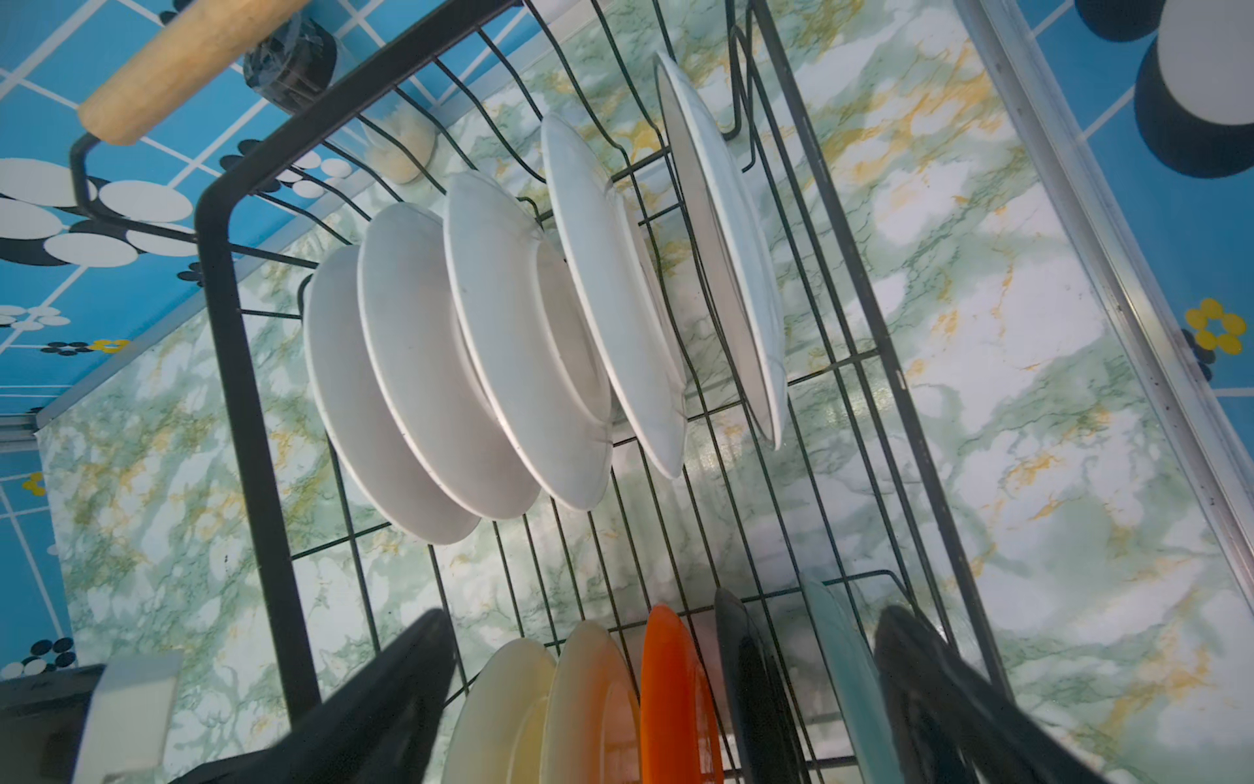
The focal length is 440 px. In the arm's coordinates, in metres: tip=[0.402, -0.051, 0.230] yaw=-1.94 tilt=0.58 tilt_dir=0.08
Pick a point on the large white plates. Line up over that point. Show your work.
Large white plates: at (474, 338)
Where the gripper would land: (737, 481)
Gap right in the image: about -0.079 m
Gap up in the image: about 0.068 m
Image right, in the arm's axes = (cos(yaw), sin(yaw)) = (cos(-1.94), sin(-1.94)) = (-0.361, -0.933)
Image up, in the arm's axes = (-sin(yaw), cos(yaw)) = (0.933, -0.361)
Move = gap right * image right + gap up * image up = -0.079 * (-0.361, -0.933) + 0.068 * (0.933, -0.361) = (0.092, 0.049) m
Goal = tip + move = (0.402, -0.051) + (0.092, 0.049) = (0.494, -0.002) m
Distance to move = sqrt(0.092^2 + 0.049^2) = 0.104 m
Lined up before moving (within 0.02 m)? 0.104 >= 0.02, so no
